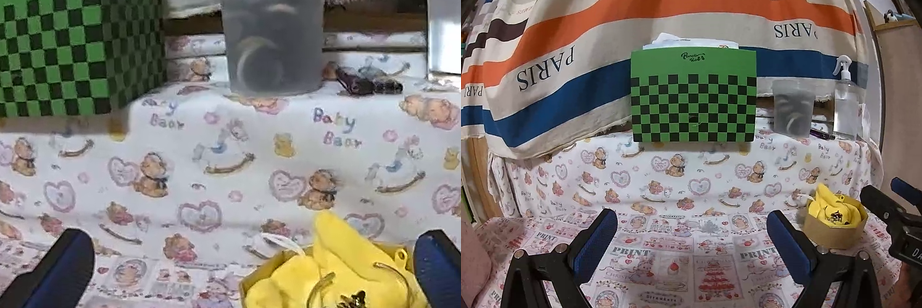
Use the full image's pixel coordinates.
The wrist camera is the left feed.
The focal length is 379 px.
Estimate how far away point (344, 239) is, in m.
0.251
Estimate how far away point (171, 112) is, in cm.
28.1
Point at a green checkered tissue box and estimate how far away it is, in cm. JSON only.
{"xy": [61, 39], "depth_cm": 24.8}
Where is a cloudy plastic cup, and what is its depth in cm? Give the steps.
Pixel: (274, 29)
Opposite edges: (223, 30), (323, 23)
Apparent size = sqrt((323 - 223)^2 + (30 - 23)^2) = 100 px
Physical size ≈ 8.0 cm
Depth = focal length * physical size / apparent size = 379 * 8.0 / 100 = 30.3 cm
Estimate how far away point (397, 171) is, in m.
0.266
